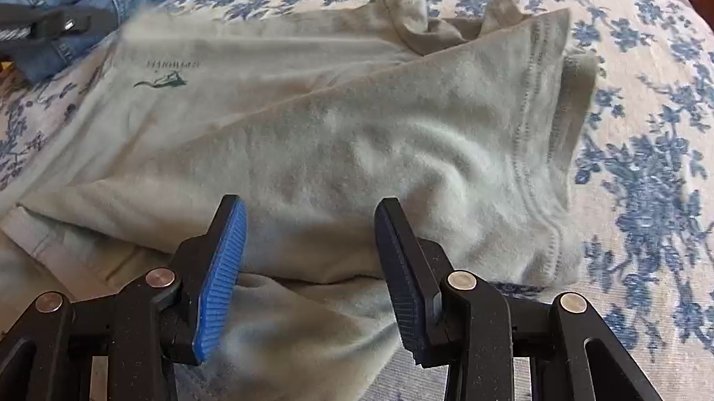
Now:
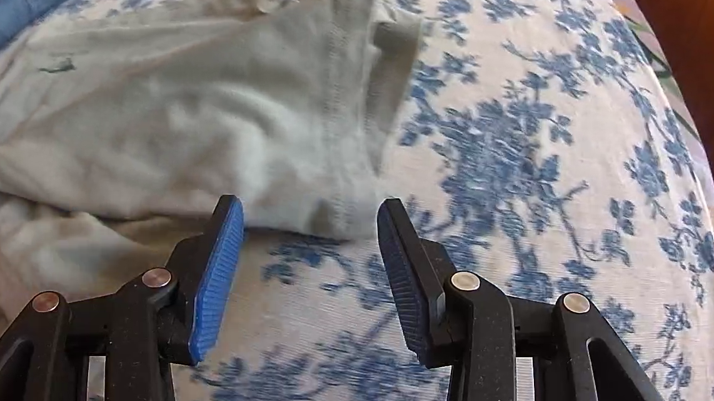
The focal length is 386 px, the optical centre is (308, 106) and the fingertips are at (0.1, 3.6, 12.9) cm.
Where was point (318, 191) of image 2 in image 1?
[533, 239]
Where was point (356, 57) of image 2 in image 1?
[546, 94]
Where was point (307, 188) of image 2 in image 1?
[521, 237]
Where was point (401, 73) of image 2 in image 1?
[578, 109]
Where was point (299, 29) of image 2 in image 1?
[499, 62]
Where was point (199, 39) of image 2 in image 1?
[353, 60]
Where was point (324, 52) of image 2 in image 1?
[521, 87]
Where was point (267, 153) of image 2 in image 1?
[471, 199]
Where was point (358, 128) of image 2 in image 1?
[543, 167]
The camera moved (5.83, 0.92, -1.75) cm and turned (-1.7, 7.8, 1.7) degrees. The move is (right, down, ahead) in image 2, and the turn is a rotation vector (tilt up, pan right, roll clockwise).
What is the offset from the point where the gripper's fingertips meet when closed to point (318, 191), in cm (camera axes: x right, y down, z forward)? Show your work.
In image 1: (533, 239)
Lens distortion: too large to triangulate
Depth ≈ 14.1 cm
Right of the camera = (x - centre x) * depth / focal length = (318 - 308) * 14.1 / 386 = 0.4 cm
Down from the camera = (y - centre y) * depth / focal length = (191 - 106) * 14.1 / 386 = 3.1 cm
From the fingertips = (right, down, depth) - fingertips = (0.4, 3.1, 14.1) - (0.1, 3.6, 12.9) = (0.3, -0.5, 1.2) cm
Would closing now pinch that exact spot? maybe
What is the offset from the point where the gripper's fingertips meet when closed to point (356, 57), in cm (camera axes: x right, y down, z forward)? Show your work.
In image 1: (546, 94)
Lens distortion: too large to triangulate
Depth ≈ 16.7 cm
Right of the camera = (x - centre x) * depth / focal length = (356 - 308) * 16.7 / 386 = 2.1 cm
Down from the camera = (y - centre y) * depth / focal length = (57 - 106) * 16.7 / 386 = -2.1 cm
From the fingertips = (right, down, depth) - fingertips = (2.1, -2.1, 16.7) - (0.1, 3.6, 12.9) = (2.0, -5.7, 3.8) cm
Would closing now pinch that exact spot? no
